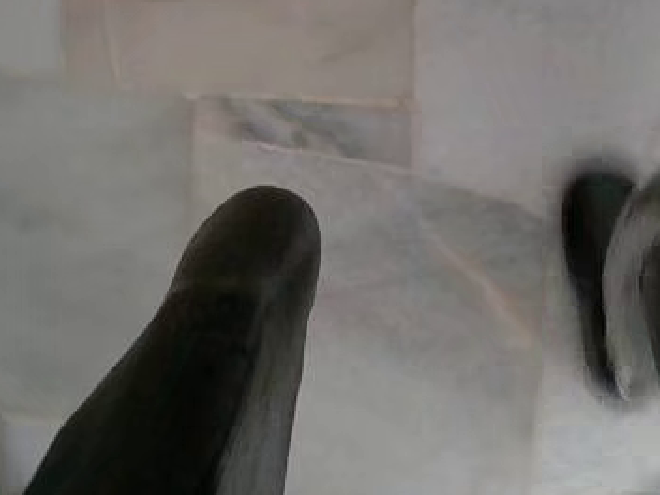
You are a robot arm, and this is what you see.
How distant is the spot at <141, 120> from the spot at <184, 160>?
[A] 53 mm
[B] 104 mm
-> [A] 53 mm
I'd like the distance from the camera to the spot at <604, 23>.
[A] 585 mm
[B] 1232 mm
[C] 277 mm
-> [A] 585 mm
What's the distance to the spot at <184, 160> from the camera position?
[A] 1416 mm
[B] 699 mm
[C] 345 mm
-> [B] 699 mm
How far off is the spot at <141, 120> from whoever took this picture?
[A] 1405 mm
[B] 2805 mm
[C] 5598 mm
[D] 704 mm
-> [D] 704 mm
